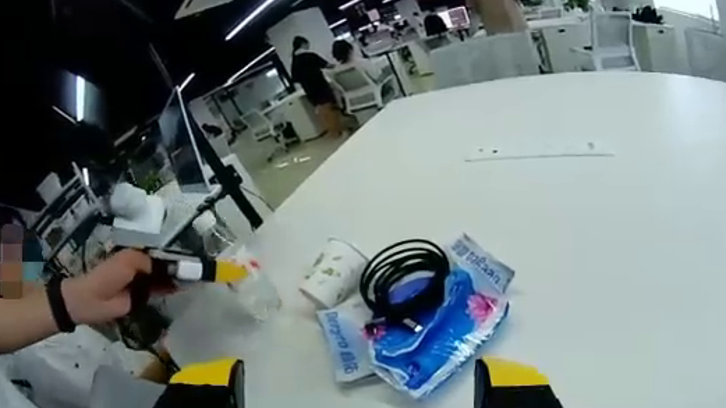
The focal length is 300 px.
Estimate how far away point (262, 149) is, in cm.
473.2
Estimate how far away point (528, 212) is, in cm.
35.0
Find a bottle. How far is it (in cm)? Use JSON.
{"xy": [258, 295], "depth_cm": 38.7}
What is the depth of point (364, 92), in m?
2.861
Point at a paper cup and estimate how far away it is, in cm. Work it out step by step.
Pixel: (332, 280)
Opposite edges: (316, 305), (355, 247)
Size in pixels = sqrt((355 - 316)**2 + (305 - 247)**2) = 70 px
True size ~ 8.6 cm
Distance = focal length * true size / size in pixels = 300 * 8.6 / 70 = 36.9 cm
